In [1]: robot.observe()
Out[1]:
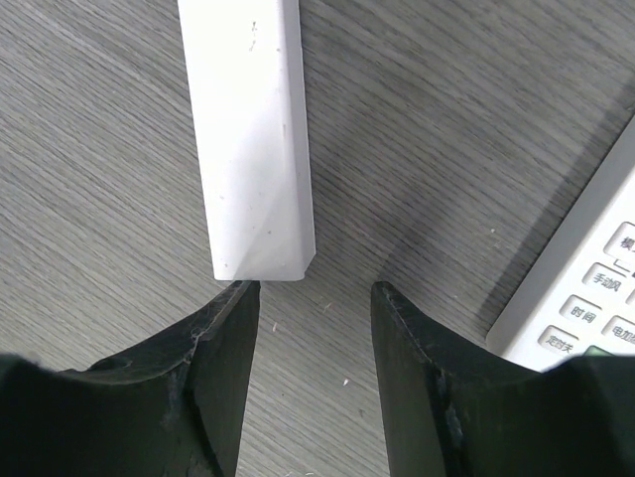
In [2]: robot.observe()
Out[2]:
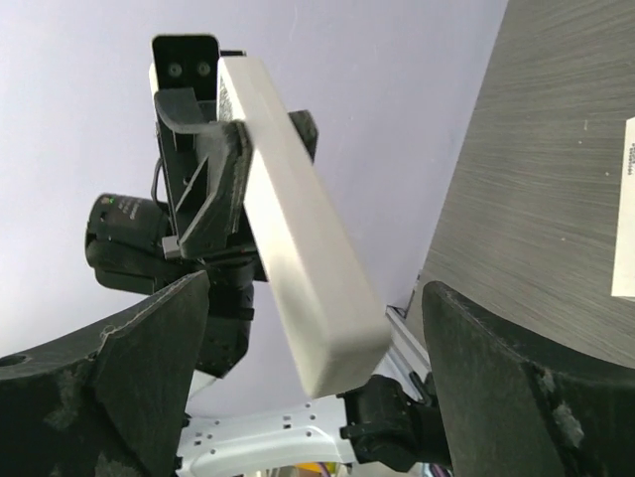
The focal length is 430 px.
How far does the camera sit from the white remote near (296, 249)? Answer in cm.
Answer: 13 centimeters
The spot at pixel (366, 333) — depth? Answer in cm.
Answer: 12 centimeters
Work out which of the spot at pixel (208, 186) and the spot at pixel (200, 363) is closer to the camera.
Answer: the spot at pixel (208, 186)
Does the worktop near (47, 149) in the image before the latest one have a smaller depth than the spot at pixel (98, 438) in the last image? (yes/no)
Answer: no
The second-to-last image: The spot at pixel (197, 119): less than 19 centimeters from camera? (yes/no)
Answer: yes
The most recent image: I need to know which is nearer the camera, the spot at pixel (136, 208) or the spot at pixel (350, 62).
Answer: the spot at pixel (136, 208)
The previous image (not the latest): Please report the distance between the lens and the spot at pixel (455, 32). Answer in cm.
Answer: 12 centimeters
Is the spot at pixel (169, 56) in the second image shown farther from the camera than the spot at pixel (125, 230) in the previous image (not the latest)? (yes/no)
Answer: yes
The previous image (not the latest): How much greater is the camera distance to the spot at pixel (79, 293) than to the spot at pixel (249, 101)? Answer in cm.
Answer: 6 centimeters
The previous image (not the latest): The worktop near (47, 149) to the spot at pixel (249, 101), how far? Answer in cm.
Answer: 10 centimeters
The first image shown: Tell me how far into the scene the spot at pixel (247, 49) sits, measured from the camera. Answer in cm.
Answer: 11 centimeters
